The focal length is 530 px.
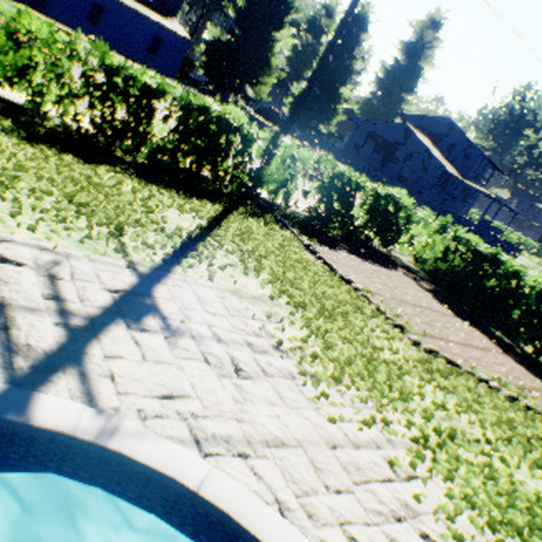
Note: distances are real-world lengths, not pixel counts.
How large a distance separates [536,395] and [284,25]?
34266 mm

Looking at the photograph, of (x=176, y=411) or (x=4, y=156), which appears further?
(x=4, y=156)

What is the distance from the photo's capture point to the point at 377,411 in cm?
627

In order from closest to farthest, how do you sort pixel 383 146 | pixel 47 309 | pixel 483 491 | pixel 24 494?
1. pixel 24 494
2. pixel 47 309
3. pixel 483 491
4. pixel 383 146

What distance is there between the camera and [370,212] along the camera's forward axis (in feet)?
50.4

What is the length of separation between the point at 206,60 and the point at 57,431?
39.5m

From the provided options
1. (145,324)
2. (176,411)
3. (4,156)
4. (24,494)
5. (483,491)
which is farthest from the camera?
(4,156)

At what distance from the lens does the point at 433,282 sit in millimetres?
16381

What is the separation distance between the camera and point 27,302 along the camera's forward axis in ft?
15.1

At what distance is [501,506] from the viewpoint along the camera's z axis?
18.8ft

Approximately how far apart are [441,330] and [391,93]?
243 ft

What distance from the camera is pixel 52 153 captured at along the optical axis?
8.55 meters

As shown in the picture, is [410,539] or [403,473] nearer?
[410,539]

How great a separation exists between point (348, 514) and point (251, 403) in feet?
4.07

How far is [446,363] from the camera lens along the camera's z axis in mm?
9344

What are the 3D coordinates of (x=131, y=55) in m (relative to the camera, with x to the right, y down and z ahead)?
(-10.83, -16.83, 39.45)

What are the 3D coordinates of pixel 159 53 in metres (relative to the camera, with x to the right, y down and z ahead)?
(-8.84, -17.36, 40.44)

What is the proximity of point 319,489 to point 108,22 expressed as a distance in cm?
4062

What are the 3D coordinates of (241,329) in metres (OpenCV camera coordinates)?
(-0.36, 0.66, 6.36)

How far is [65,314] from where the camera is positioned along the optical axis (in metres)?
4.73

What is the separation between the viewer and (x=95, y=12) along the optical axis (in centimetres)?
3691

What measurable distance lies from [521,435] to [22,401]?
7045 mm

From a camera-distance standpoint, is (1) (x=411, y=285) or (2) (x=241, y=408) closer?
(2) (x=241, y=408)
